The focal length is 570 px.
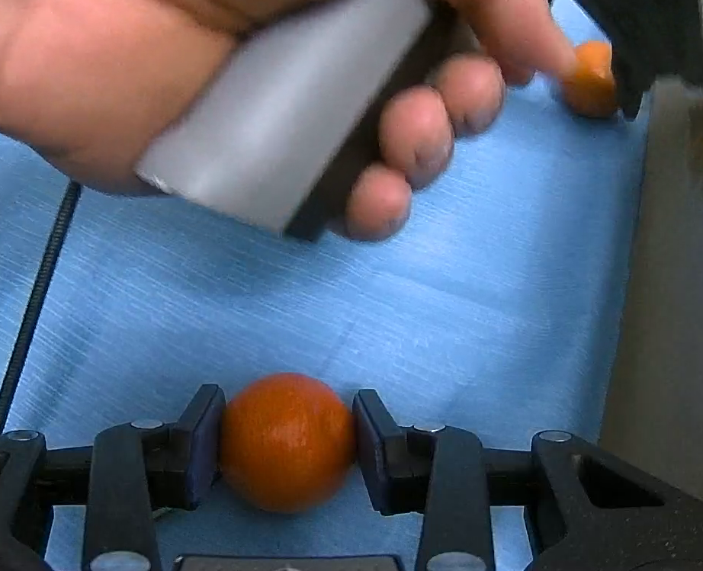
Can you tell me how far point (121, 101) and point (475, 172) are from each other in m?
0.184

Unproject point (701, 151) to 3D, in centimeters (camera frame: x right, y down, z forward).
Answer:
(13.2, -4.8, 18.0)

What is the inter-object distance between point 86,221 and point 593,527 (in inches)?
8.39

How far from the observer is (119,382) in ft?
0.584

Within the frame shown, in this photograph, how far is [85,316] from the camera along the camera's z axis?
0.191m

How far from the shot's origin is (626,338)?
19.1 cm

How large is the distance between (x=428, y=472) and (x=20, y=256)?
18.7cm

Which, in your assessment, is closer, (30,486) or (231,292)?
(30,486)

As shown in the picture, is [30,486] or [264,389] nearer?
[30,486]

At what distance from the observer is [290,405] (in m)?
0.125

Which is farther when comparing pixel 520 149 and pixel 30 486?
pixel 520 149

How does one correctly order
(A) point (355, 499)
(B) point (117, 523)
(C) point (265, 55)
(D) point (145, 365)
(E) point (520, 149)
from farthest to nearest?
(E) point (520, 149) → (D) point (145, 365) → (A) point (355, 499) → (C) point (265, 55) → (B) point (117, 523)

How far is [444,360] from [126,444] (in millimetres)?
124

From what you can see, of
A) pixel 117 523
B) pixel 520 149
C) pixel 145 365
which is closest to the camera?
pixel 117 523

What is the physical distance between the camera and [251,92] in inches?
3.45

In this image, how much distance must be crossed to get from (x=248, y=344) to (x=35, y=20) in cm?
13.7

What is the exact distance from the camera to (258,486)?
0.393ft

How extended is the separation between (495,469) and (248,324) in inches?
4.63

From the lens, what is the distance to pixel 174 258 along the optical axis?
0.207 m

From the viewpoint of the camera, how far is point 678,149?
0.206m

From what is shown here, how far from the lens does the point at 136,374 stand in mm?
180

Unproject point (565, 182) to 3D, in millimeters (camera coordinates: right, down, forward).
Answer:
(96, -45, 239)

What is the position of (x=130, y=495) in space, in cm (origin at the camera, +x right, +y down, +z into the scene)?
(-3.0, 3.0, 7.2)
